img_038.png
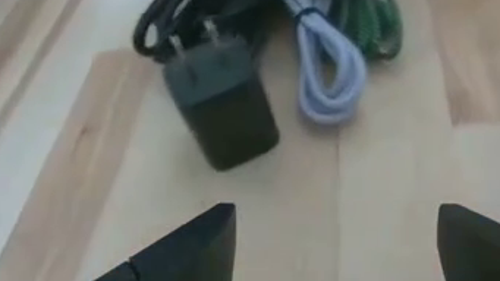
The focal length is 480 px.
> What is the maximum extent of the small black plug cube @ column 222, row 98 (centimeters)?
4.8cm
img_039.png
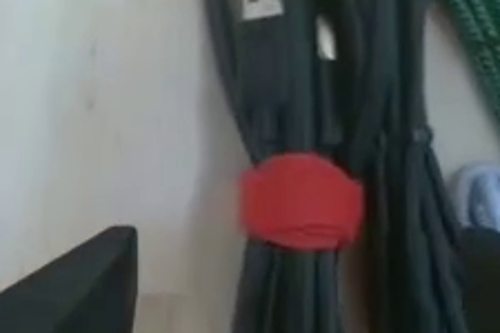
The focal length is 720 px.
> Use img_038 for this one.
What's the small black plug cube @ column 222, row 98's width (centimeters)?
2.9cm
